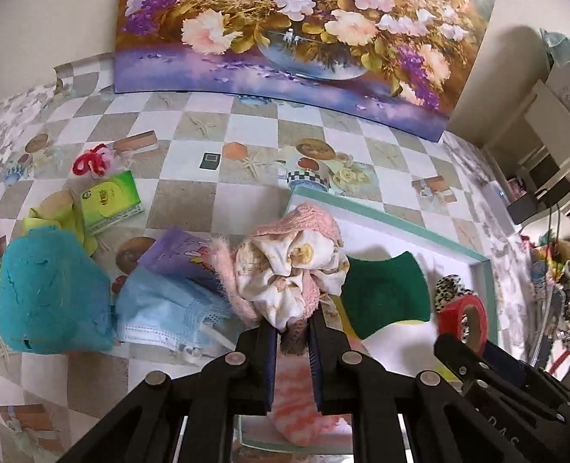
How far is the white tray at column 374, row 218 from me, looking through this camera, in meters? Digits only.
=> 0.265
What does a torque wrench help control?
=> How tightly a fastener is turned
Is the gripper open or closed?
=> Closed on some fabric
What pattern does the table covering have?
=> Checked squares with shells and starfish
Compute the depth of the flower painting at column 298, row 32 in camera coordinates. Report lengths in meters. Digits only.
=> 0.283
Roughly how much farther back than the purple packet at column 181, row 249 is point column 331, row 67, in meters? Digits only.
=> 0.135
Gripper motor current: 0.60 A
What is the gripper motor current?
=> 0.60 A
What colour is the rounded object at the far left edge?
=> It is teal.
